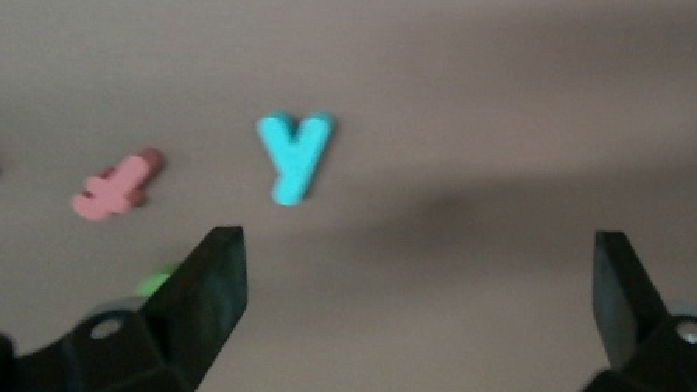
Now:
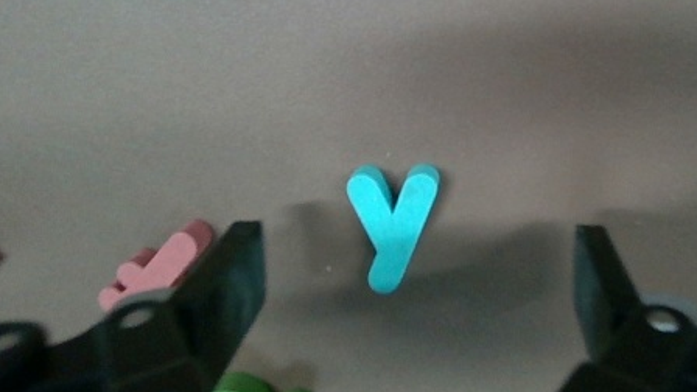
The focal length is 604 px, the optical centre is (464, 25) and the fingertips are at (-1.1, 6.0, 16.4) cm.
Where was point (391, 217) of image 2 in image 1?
[291, 149]
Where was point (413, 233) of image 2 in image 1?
[310, 162]
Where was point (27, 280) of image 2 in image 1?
[16, 188]
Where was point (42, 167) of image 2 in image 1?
[29, 104]
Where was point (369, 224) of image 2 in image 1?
[274, 153]
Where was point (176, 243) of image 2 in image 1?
[131, 164]
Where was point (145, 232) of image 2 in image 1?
[108, 155]
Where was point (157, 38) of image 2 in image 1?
[119, 8]
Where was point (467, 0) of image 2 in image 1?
out of view
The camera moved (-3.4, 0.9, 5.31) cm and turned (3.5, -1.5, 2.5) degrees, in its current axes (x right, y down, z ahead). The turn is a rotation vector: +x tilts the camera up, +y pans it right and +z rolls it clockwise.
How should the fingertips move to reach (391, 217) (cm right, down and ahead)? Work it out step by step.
In image 1: (291, 149)
Lens distortion: small
Corrected for the turn = (291, 149) rotated by (-3.5, 1.5, -2.5) degrees = (312, 194)
Parallax in x = 312 − 391 = -79 px
Pixels from centre = 312 − 464 = -152 px
Depth = (focal length × move right − pixels from centre × move ahead) ÷ parallax = (604 × (-3.4) − (-152) × 5.31) ÷ (-79) = (-2053.6 − (-807.12)) ÷ (-79) = -1246.48 ÷ (-79) = 15.8 cm
Right of the camera = (x − centre x) × depth ÷ focal length = (391 − 464) × 15.8 ÷ 604 = -1.9 cm
Down from the camera = (y − centre y) × depth ÷ focal length = (217 − 25) × 15.8 ÷ 604 = 5.0 cm
From the fingertips = (right, down, depth) − fingertips = (-1.9, 5.0, 15.8) − (-1.1, 6.0, 16.4) = (-0.8, -1.0, -0.6) cm
Is that point where the fingertips would close? maybe
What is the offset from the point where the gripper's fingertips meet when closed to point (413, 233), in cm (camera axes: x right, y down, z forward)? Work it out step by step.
In image 1: (310, 162)
Lens distortion: small
Corrected for the turn = (310, 162) rotated by (-3.5, 1.5, -2.5) degrees = (331, 207)
Parallax in x = 331 − 413 = -82 px
Pixels from centre = 331 − 464 = -133 px
Depth = (focal length × move right − pixels from centre × move ahead) ÷ parallax = (604 × (-3.4) − (-133) × 5.31) ÷ (-82) = (-2053.6 − (-706.23)) ÷ (-82) = -1347.37 ÷ (-82) = 16.4 cm
Right of the camera = (x − centre x) × depth ÷ focal length = (413 − 464) × 16.4 ÷ 604 = -1.4 cm
Down from the camera = (y − centre y) × depth ÷ focal length = (233 − 25) × 16.4 ÷ 604 = 5.6 cm
From the fingertips = (right, down, depth) − fingertips = (-1.4, 5.6, 16.4) − (-1.1, 6.0, 16.4) = (-0.3, -0.4, 0.0) cm
Is that point where the fingertips would close? yes
